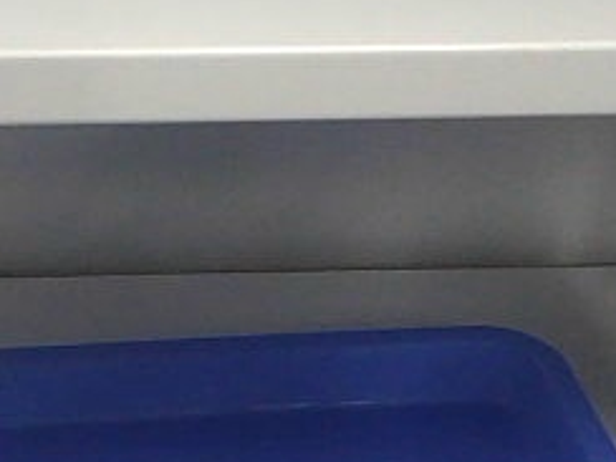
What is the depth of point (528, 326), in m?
0.683
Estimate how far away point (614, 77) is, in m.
0.300
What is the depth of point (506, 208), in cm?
73.1
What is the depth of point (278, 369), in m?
0.607
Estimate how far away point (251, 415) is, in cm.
60.6
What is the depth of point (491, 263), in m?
0.741
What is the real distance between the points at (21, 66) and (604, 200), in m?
0.518
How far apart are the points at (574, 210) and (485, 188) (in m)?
0.057
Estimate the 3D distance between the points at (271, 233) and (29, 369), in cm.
19.5
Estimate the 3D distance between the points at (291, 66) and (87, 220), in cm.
44.6
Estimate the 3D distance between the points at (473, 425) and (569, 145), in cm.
19.4
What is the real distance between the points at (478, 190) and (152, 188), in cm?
19.0
